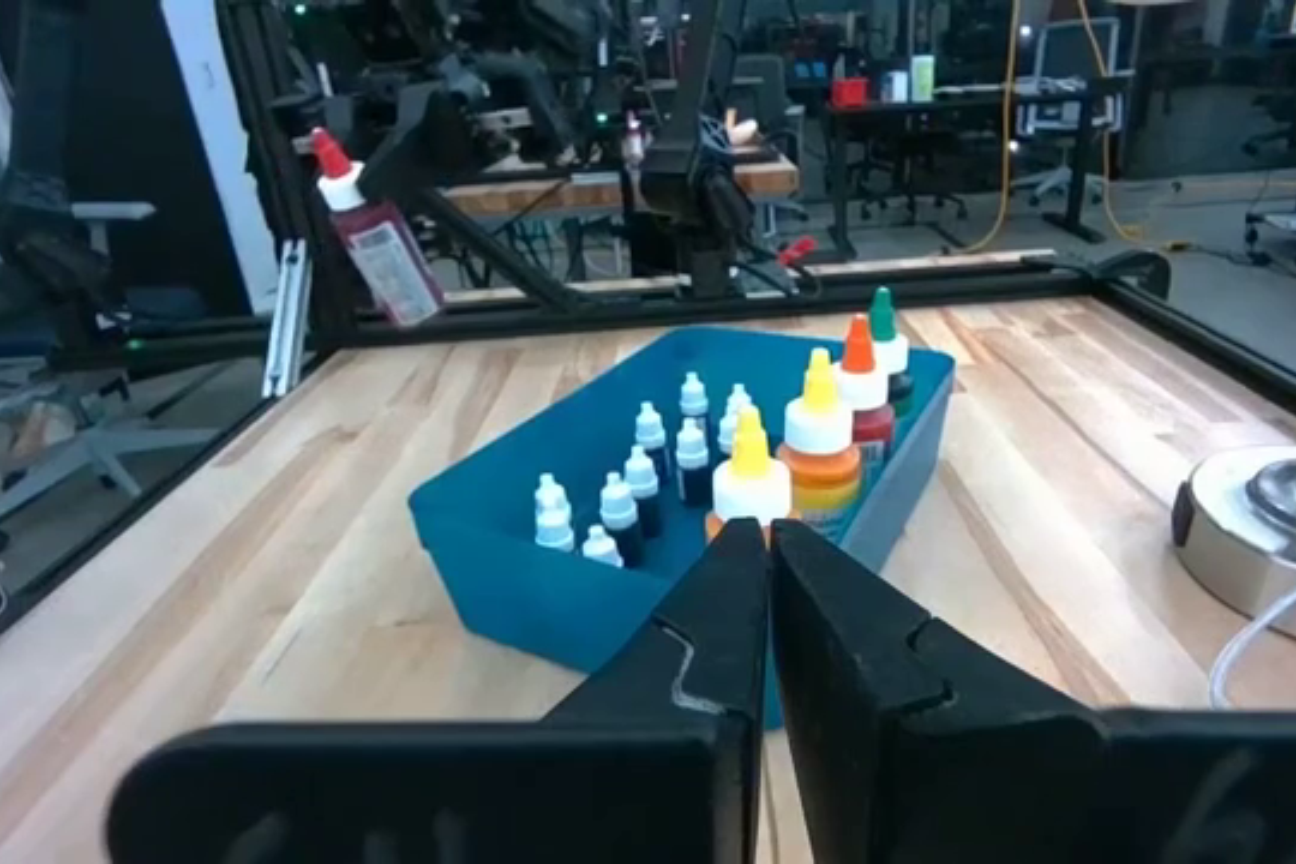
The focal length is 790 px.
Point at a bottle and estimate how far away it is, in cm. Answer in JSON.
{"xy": [375, 231], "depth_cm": 42.6}
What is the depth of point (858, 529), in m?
0.295
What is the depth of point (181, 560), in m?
0.418
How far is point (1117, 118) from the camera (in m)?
3.766
